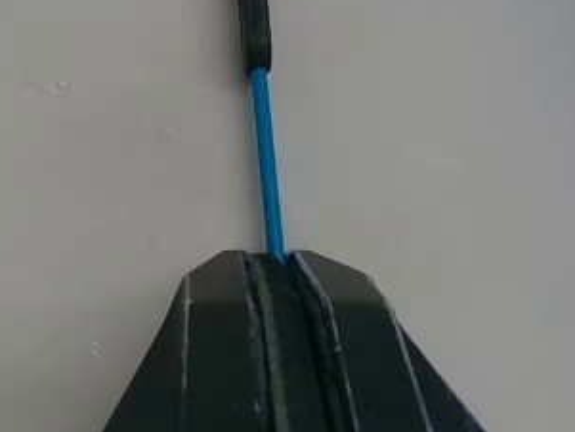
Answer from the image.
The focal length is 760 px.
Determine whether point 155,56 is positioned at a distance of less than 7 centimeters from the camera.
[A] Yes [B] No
[B] No

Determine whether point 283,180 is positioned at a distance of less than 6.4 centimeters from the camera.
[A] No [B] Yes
[A] No

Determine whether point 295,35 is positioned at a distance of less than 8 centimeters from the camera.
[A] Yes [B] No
[B] No

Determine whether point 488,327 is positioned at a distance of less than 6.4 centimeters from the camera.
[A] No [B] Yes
[A] No

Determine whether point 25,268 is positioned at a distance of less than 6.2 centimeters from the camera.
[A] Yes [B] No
[B] No

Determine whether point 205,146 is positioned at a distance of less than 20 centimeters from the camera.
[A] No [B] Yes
[B] Yes

